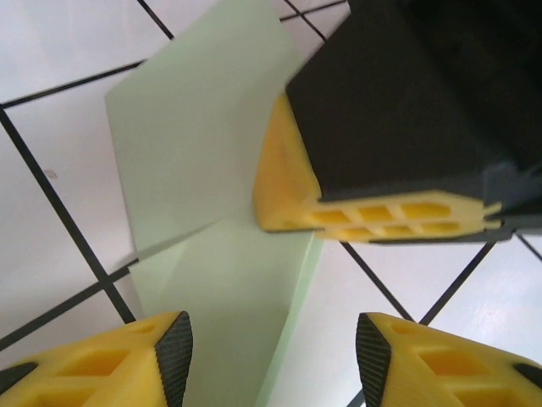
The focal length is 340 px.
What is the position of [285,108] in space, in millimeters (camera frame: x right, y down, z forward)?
(4, -26, 89)

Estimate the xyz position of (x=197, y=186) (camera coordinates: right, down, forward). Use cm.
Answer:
(-3.5, -0.9, 16.2)

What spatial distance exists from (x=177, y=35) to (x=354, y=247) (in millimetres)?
165

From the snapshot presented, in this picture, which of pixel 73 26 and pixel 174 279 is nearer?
pixel 174 279

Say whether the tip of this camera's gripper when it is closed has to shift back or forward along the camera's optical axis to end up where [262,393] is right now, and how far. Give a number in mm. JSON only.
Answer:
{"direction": "forward", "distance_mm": 36}

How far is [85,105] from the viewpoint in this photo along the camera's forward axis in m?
0.17

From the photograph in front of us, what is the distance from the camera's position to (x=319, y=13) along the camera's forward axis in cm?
25.3

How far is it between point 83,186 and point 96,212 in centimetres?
1.4

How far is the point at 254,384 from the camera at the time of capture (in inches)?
5.06

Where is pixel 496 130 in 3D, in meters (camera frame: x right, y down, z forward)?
(0.043, -0.014, 0.063)

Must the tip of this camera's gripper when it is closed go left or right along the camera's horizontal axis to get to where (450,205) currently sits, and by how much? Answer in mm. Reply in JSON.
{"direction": "right", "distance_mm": 37}

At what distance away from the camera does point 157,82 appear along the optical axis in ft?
0.60

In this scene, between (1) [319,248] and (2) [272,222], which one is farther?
(1) [319,248]

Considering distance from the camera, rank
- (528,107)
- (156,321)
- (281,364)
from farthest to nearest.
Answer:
1. (281,364)
2. (156,321)
3. (528,107)

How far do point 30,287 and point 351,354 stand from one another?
133 millimetres

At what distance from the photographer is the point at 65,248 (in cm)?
13.6

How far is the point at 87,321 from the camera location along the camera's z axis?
0.13 meters

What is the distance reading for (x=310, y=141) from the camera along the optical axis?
8.1 cm

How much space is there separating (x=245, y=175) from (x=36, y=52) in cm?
12.8

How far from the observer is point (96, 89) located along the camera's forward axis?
0.17 metres

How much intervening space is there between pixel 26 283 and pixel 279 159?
11.1 centimetres

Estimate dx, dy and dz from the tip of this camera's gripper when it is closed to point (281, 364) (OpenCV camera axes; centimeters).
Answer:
(0.4, 3.0, 4.2)

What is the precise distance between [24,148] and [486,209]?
0.18m

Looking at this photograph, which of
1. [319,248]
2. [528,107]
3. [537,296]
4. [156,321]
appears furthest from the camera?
[537,296]

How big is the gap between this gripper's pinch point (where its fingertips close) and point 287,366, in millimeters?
54

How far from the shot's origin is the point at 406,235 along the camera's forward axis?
95 mm
